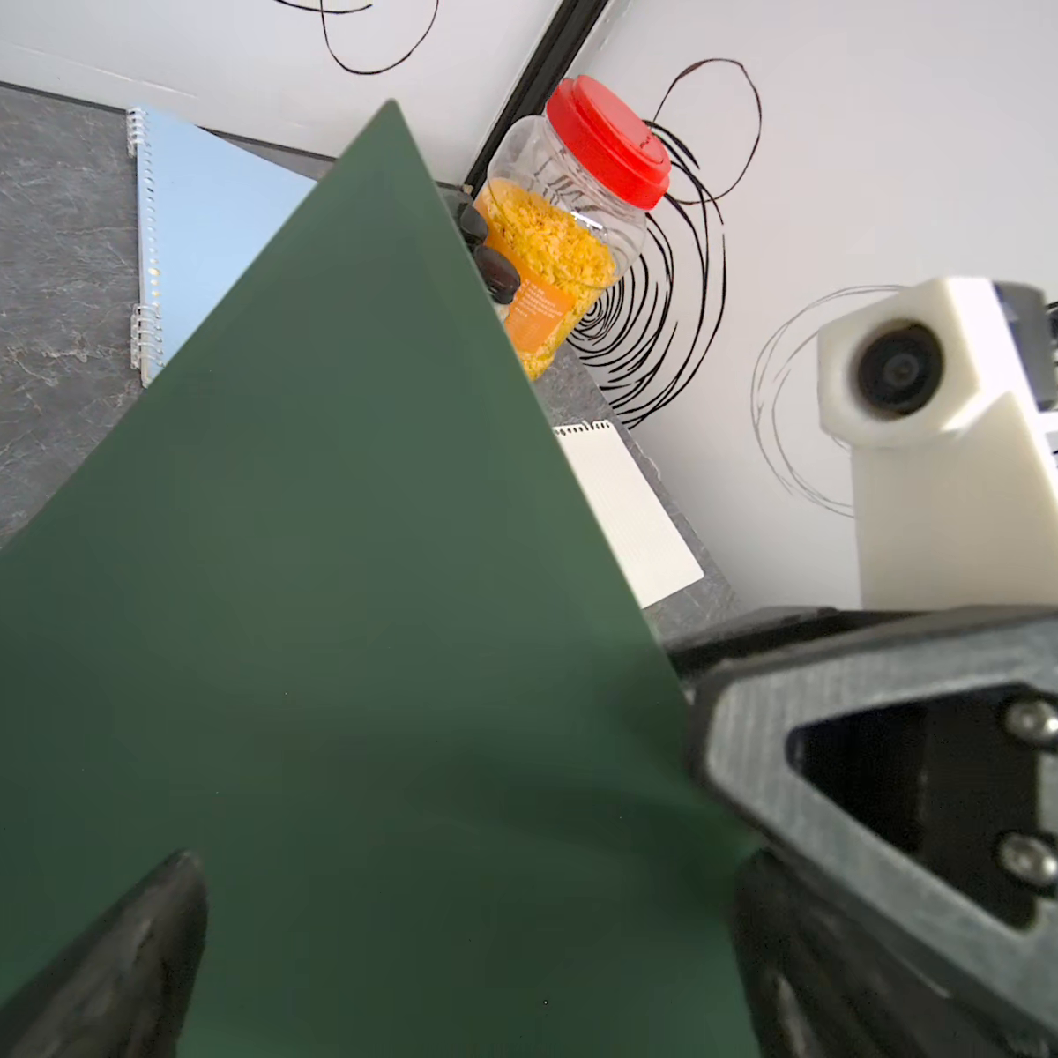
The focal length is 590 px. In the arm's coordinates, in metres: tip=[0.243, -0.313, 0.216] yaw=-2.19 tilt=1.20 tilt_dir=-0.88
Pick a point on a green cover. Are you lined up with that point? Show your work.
Green cover: at (300, 655)
Going straight down, the gripper lands at: (370, 903)
Error right in the picture ≈ -0.024 m
Error up in the picture ≈ 0.043 m
Picture right, in the arm's axes = (cos(yaw), sin(yaw)) = (cos(-2.19), sin(-2.19)) = (-0.580, -0.814)
Picture up, in the arm's axes = (-sin(yaw), cos(yaw)) = (0.814, -0.580)
Move = error right × picture right + error up × picture up = -0.024 × (-0.580, -0.814) + 0.043 × (0.814, -0.580) = (0.049, -0.005) m
Goal = tip + move = (0.243, -0.313) + (0.049, -0.005) = (0.292, -0.318) m
Distance to move = √(0.049² + (-0.005)²) = 0.049 m
Lined up (within 0.02 m)? 0.049 ≥ 0.02, so no
